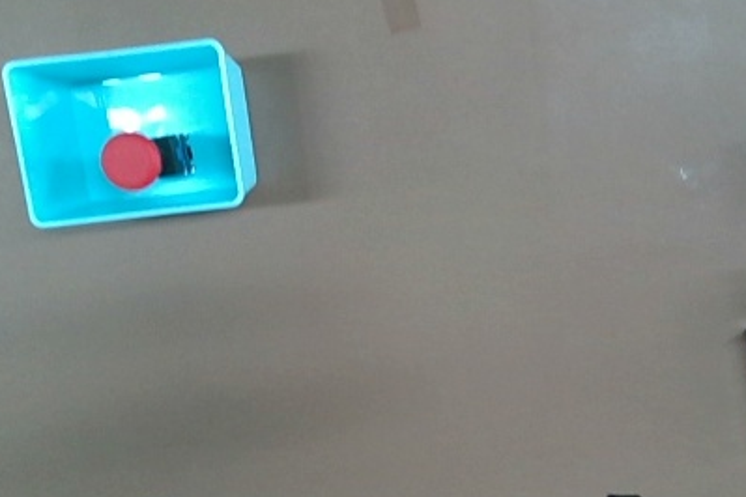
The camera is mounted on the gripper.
**Tell me how wide the red button is. A rough figure will do. Don't use digits.**
four centimetres

